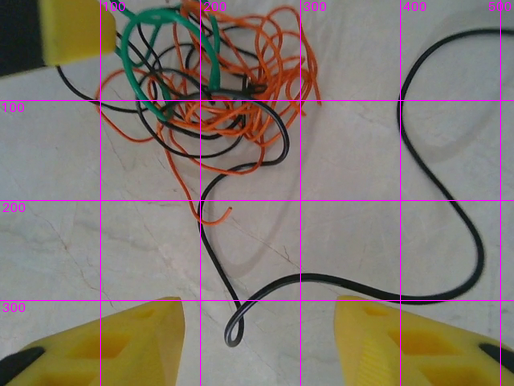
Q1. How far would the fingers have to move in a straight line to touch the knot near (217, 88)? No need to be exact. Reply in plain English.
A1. 4 inches, roughly.

